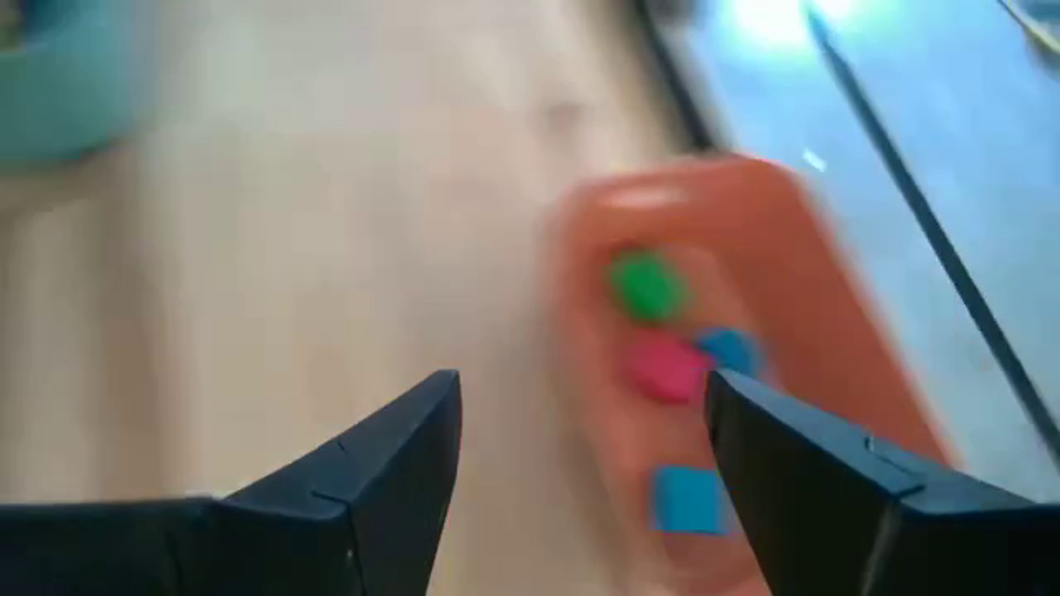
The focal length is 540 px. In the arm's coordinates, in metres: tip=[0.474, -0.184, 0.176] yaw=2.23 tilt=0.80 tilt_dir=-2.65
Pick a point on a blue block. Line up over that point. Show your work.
Blue block: pixel (686, 487)
Going straight down, the gripper lands at: (500, 480)
Offset right in the picture ≈ 0.087 m
Offset up in the picture ≈ -0.004 m
Picture right, in the arm's axes = (cos(yaw), sin(yaw)) = (cos(2.23), sin(2.23)) = (-0.612, 0.790)
Picture up, in the arm's axes = (-sin(yaw), cos(yaw)) = (-0.790, -0.612)
Move = offset right * picture right + offset up * picture up = 0.087 * (-0.612, 0.790) + (-0.004) * (-0.790, -0.612) = (-0.050, 0.071) m
New position = tip + move = (0.474, -0.184) + (-0.050, 0.071) = (0.424, -0.113) m
Distance to move = sqrt((-0.050)^2 + 0.071^2) = 0.087 m
Lined up to begin with (within 0.02 m)? 0.087 >= 0.02, so no
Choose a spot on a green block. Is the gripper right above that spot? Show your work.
Green block: pixel (646, 280)
Going straight down, the gripper lands at: (500, 480)
Offset right in the picture ≈ 0.072 m
Offset up in the picture ≈ 0.101 m
Picture right, in the arm's axes = (cos(yaw), sin(yaw)) = (cos(2.23), sin(2.23)) = (-0.612, 0.790)
Picture up, in the arm's axes = (-sin(yaw), cos(yaw)) = (-0.790, -0.612)
Move = offset right * picture right + offset up * picture up = 0.072 * (-0.612, 0.790) + 0.101 * (-0.790, -0.612) = (-0.124, -0.005) m
New position = tip + move = (0.474, -0.184) + (-0.124, -0.005) = (0.350, -0.189) m
Distance to move = sqrt((-0.124)^2 + (-0.005)^2) = 0.124 m
Lined up (within 0.02 m)? 0.124 >= 0.02, so no
